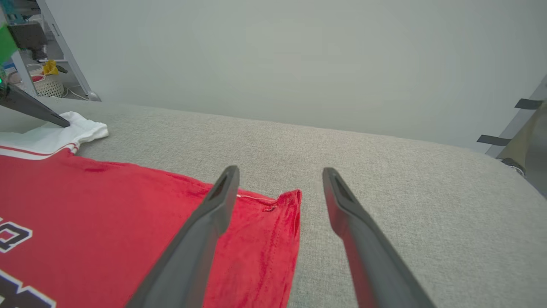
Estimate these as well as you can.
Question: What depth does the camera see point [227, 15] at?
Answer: roughly 17.3 in

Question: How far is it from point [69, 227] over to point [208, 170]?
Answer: roughly 5.3 in

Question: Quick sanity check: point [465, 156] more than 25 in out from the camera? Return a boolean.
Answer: false

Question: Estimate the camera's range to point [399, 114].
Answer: roughly 18.6 in

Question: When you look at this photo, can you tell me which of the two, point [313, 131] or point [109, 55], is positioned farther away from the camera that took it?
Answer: point [109, 55]

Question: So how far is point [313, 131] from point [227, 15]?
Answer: roughly 12.5 in

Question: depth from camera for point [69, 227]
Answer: roughly 7.2 in

